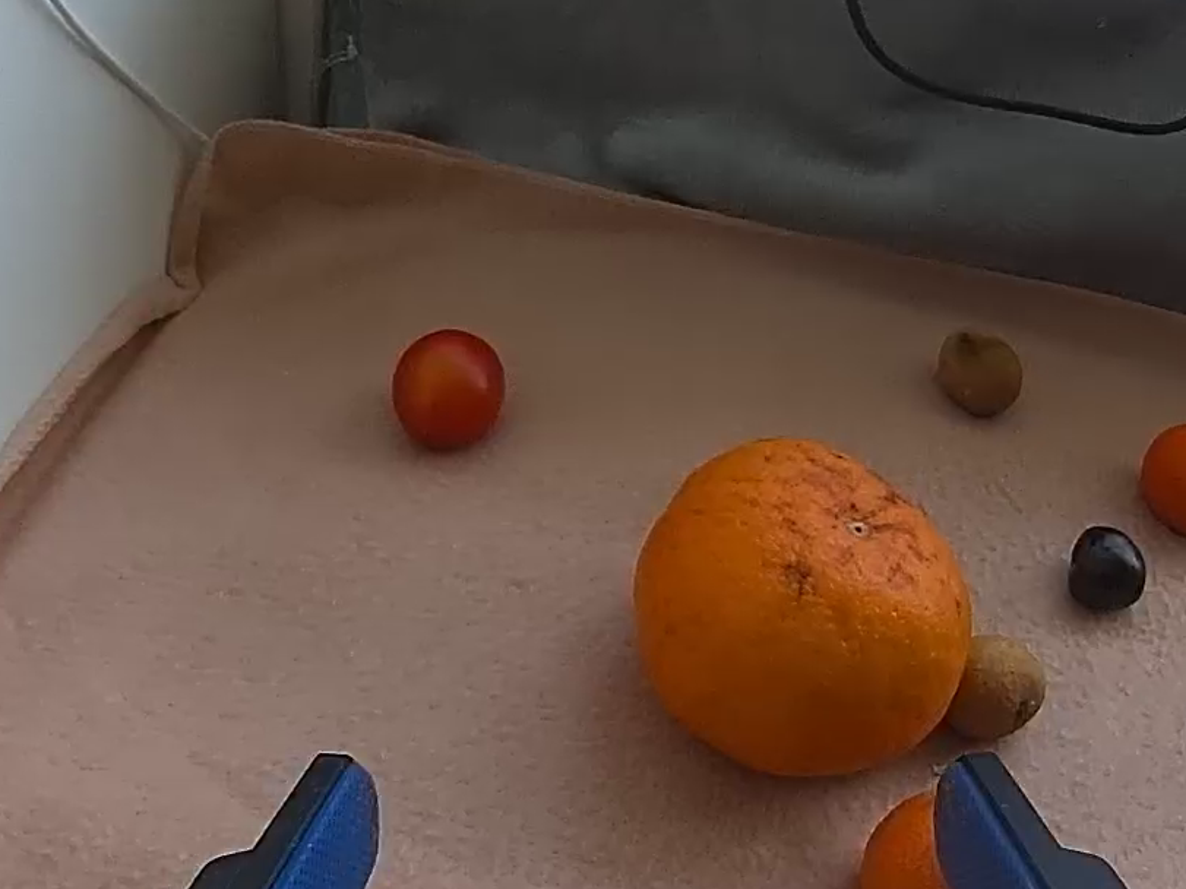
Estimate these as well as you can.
**Judging by the image, how wide do you think the large orange @ (x=800, y=601) is? I need it in m. Round it. Tell me briefly.**
0.07 m

